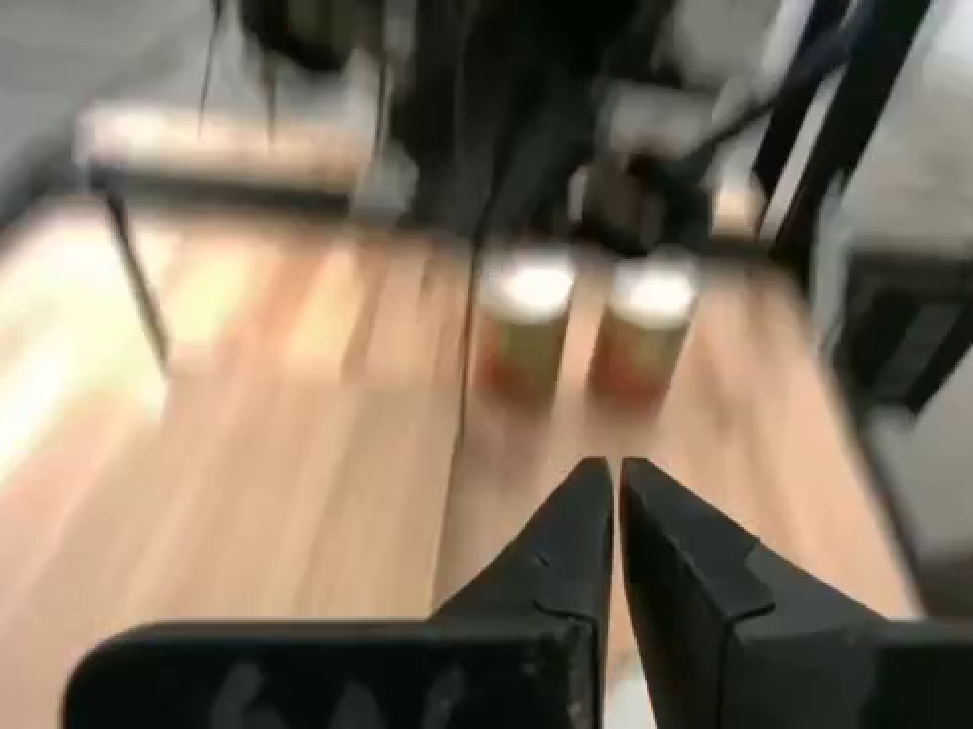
Question: Along the gripper's pointing direction, how far is the fingertip plane from the can seen at <530, 276>, in millimeters?
Answer: 357

Question: Is the can seen at <530, 276> positioned to the left or right of the gripper in this frame?
Answer: left

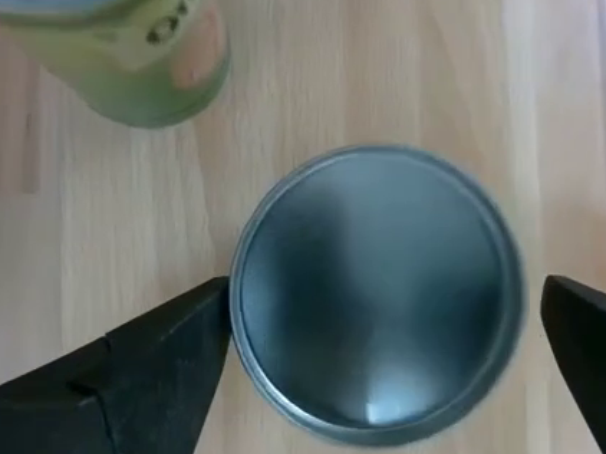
Question: Along the gripper's pointing direction, how far is the fingertip plane from the can seen at <119, 25>, in millimeters?
Answer: 26

Question: Is the can seen at <119, 25> positioned to the left or right of the gripper in this frame?
Answer: left

